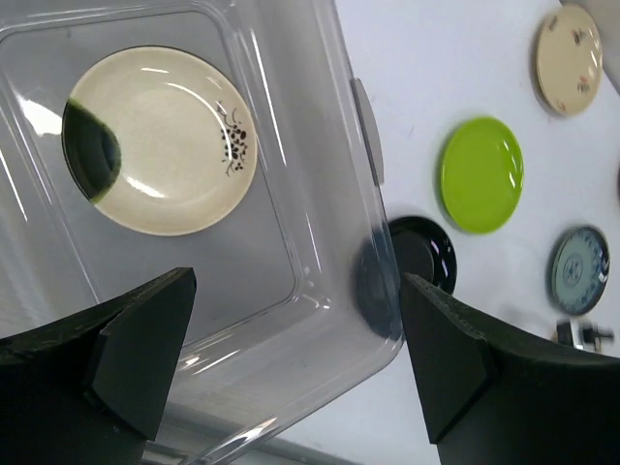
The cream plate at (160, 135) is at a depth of 0.314 meters.
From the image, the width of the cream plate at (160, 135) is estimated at 0.149 meters.
